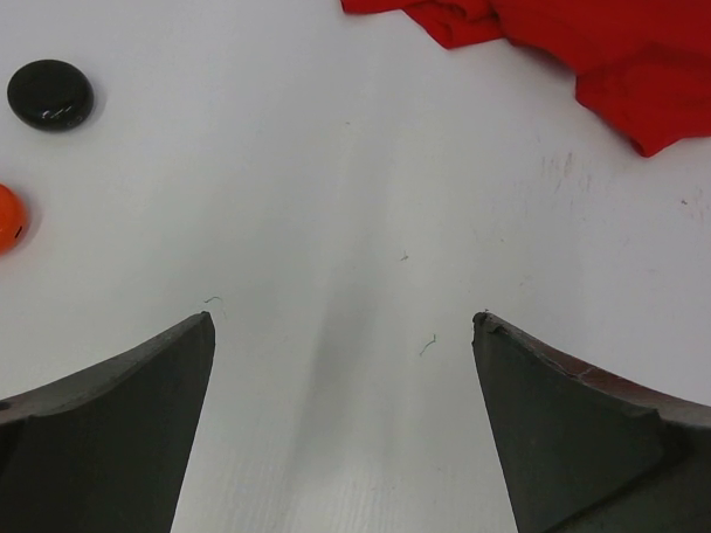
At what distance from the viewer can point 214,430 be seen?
0.252 metres

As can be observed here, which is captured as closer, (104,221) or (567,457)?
(567,457)

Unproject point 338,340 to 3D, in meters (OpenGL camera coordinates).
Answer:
(-0.010, -0.045, -0.278)

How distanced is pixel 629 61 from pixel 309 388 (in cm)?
32.8

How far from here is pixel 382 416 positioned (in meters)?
0.267

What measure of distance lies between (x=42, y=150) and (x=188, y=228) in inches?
4.31

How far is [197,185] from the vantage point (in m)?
0.297

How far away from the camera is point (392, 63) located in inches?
13.80

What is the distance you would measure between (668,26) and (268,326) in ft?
1.154

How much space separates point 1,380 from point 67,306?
0.164ft

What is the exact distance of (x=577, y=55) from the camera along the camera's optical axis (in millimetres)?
338

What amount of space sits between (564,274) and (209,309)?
0.235 meters

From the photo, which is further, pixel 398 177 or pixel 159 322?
pixel 398 177

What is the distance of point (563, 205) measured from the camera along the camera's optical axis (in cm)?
33.1

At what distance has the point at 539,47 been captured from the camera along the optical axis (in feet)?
1.237

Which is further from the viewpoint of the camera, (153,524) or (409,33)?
(409,33)

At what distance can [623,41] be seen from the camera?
32.9 centimetres

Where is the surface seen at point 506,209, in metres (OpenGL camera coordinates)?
(0.107, 0.040, -0.323)

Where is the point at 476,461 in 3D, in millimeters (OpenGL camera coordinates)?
(71, -114, -266)

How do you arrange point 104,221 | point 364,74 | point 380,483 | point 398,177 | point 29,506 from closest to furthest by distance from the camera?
1. point 29,506
2. point 380,483
3. point 104,221
4. point 398,177
5. point 364,74

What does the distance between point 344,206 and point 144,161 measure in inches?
5.30

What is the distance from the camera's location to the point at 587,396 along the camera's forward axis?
0.082 metres

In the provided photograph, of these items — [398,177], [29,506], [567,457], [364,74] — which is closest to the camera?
[29,506]
